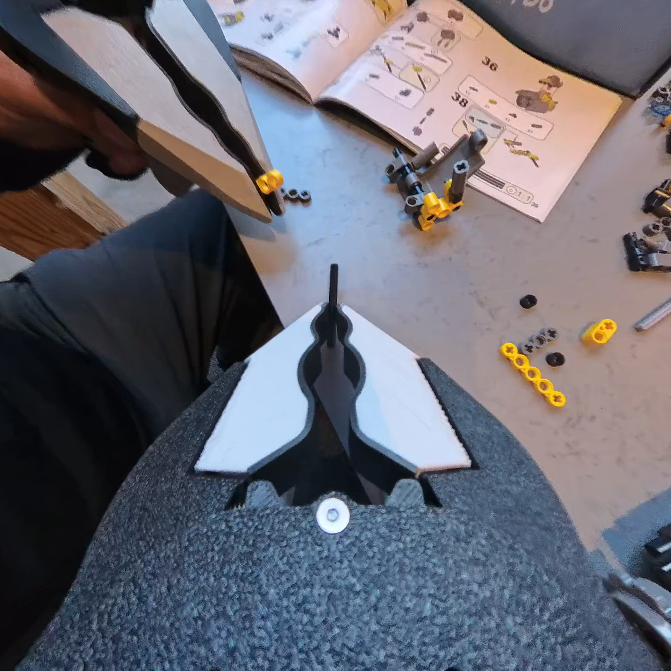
In this photo, does the yellow connector at column 599, row 331 lie less than 6.5cm from the point the shot was taken from?
No.
In this photo, does the surface at column 232, row 44 lie less than 14cm from the point the shot was taken from?
No.
In this photo, does the surface at column 47, row 13 lie less than 4cm from the point the shot was taken from?
No.
In this photo, does the thin black axle at column 333, row 290 lie less than 24cm from the point the shot was taken from?
Yes.
In this photo, does the yellow five-hole beam at column 532, row 374 lie less than 6cm from the point the shot was taken from?
No.
In this photo, does the surface at column 240, row 521 lie less than 3cm from the point the shot was taken from?
No.
